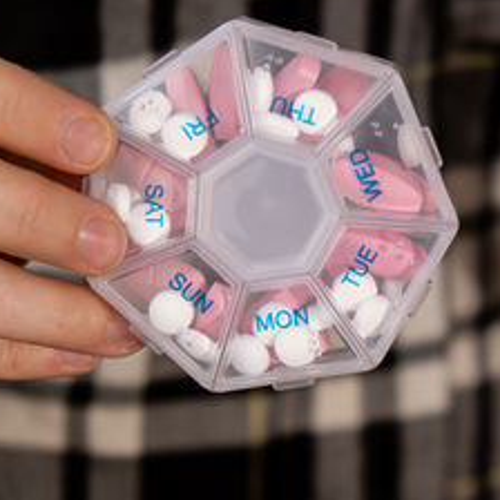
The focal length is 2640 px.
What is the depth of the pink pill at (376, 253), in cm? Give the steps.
Endpoints: (333, 250), (426, 257)
True size ≈ 2.4 cm
Apparent size = √((426 − 333)² + (257 − 250)²) = 93 px
Depth = focal length × true size ÷ apparent size = 2640 × 2.4 ÷ 93 = 68.1 cm
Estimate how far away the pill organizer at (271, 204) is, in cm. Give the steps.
Endpoints: (243, 17), (243, 390)
True size ≈ 9.3 cm
Apparent size = 390 − 17 = 373 px
Depth = focal length × true size ÷ apparent size = 2640 × 9.3 ÷ 373 = 65.8 cm
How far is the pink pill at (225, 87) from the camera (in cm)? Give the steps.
Endpoints: (218, 46), (228, 141)
True size ≈ 2.4 cm
Apparent size = √((228 − 218)² + (141 − 46)²) = 96 px
Depth = focal length × true size ÷ apparent size = 2640 × 2.4 ÷ 96 = 66.0 cm
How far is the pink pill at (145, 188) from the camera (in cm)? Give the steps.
Endpoints: (118, 152), (187, 212)
True size ≈ 2.3 cm
Apparent size = √((187 − 118)² + (212 − 152)²) = 91 px
Depth = focal length × true size ÷ apparent size = 2640 × 2.3 ÷ 91 = 66.7 cm
